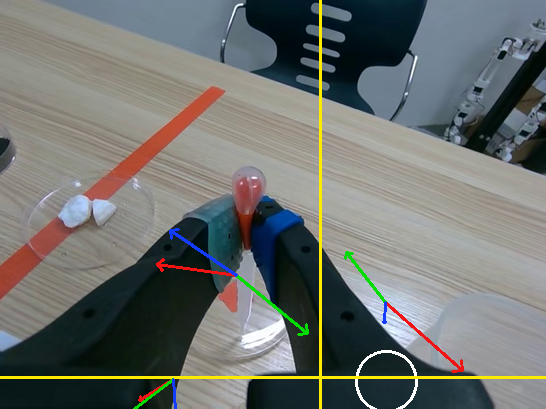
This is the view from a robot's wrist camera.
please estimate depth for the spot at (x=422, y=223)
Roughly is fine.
~31 cm
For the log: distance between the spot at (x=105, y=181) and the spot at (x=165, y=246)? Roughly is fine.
~24 cm
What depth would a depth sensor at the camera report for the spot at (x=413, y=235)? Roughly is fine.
~30 cm
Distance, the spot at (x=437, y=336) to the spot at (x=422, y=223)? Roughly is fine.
~17 cm
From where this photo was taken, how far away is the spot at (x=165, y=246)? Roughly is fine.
~8 cm
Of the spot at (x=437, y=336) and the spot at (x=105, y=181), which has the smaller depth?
the spot at (x=437, y=336)
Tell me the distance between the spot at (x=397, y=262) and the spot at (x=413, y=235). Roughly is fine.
~4 cm
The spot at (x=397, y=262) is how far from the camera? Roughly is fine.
~28 cm
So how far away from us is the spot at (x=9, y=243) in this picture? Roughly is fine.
~23 cm
